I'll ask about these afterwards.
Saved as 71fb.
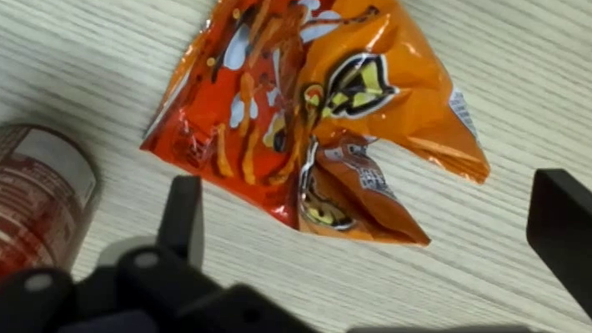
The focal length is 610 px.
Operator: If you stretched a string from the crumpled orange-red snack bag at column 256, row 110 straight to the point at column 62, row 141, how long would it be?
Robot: Approximately 0.083 m.
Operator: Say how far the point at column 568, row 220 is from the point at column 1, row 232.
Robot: Approximately 0.151 m.
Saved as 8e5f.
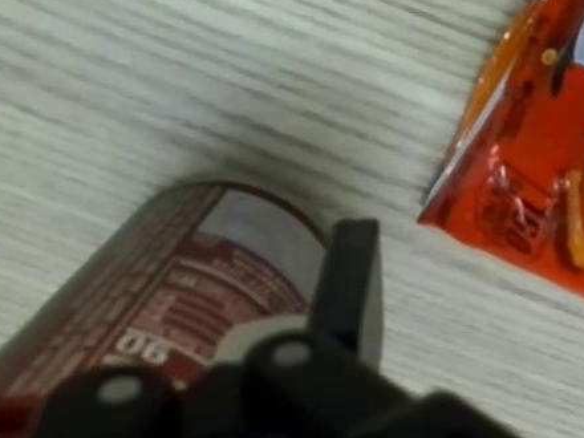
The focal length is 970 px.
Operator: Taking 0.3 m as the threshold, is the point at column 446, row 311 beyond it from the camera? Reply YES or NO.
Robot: NO.
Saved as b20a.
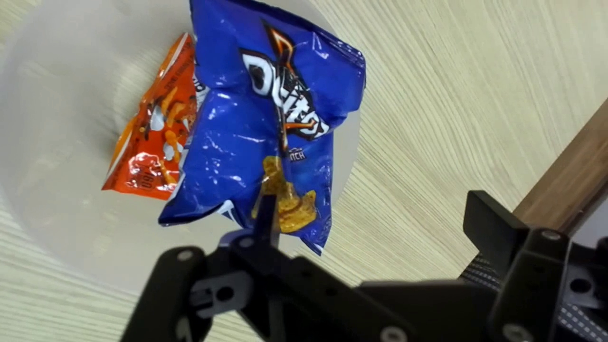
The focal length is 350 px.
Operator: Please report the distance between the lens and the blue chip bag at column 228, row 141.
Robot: Approximately 0.189 m.
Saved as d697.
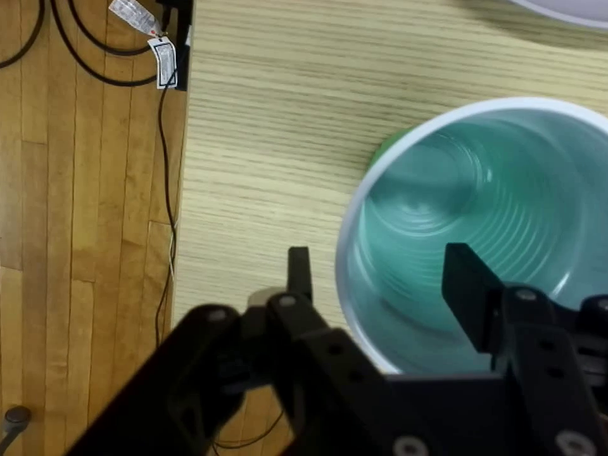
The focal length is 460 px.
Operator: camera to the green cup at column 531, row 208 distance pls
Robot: Approximately 0.189 m.
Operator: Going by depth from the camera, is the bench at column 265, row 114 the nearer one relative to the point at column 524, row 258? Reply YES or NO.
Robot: NO.
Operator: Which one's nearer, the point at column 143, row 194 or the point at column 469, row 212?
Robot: The point at column 469, row 212.
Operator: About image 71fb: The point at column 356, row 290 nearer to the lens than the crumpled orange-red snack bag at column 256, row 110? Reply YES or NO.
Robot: NO.
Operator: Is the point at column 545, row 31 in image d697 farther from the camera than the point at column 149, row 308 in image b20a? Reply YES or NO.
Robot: YES.
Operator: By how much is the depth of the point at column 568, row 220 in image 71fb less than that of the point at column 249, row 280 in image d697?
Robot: 0.121 m.
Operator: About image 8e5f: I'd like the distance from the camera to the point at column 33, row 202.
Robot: Approximately 0.244 m.
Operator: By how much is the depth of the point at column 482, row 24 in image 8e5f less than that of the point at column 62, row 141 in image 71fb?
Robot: 0.031 m.
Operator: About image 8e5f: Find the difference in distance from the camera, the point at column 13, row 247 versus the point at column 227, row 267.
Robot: Approximately 0.061 m.
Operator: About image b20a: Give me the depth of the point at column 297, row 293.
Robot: Approximately 0.084 m.
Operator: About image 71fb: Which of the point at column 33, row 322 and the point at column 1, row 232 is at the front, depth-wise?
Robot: The point at column 33, row 322.
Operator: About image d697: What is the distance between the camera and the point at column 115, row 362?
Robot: Approximately 1.152 m.
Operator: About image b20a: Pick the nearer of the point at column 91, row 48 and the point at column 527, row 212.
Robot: The point at column 91, row 48.
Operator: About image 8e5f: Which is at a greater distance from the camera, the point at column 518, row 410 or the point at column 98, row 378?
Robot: The point at column 518, row 410.
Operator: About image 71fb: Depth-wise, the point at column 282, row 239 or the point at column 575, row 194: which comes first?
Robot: The point at column 575, row 194.
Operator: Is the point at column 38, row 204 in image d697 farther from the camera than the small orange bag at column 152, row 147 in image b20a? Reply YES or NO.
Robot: YES.
